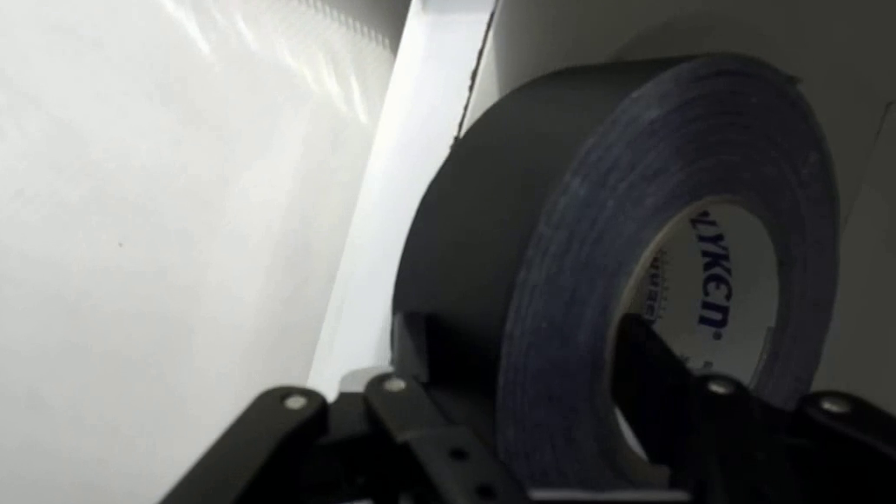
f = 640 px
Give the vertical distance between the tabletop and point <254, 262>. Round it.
0 cm
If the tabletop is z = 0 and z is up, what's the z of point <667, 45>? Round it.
5 cm
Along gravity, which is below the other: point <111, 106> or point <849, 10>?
point <111, 106>
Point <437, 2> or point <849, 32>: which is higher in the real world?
point <849, 32>
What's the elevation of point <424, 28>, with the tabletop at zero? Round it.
2 cm
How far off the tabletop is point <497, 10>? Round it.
5 cm
